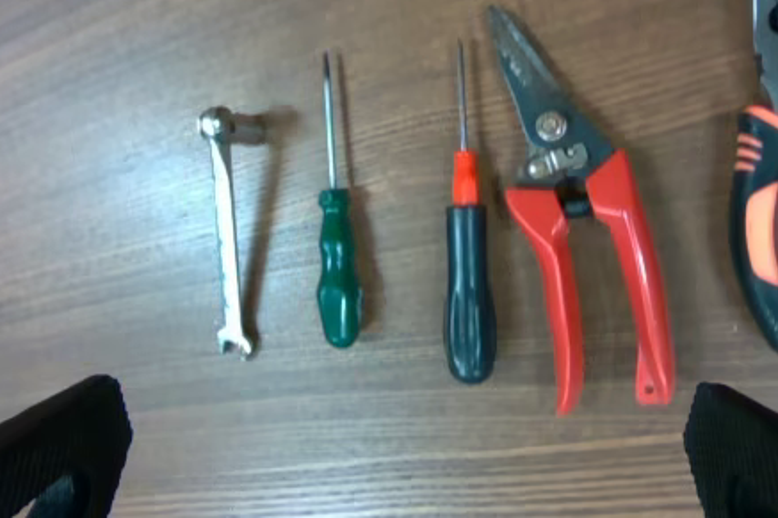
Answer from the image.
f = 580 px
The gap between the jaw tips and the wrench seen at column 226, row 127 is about 20.0 cm.
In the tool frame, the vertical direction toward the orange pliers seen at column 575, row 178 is down.
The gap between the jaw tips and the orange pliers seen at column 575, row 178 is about 16.2 cm.
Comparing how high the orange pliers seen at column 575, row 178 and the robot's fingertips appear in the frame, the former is higher.
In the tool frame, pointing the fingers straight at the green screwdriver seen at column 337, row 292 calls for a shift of 3.2 cm left and 7.6 cm down.
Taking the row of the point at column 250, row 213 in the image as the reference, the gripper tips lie below it.
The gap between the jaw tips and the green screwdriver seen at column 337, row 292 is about 16.7 cm.
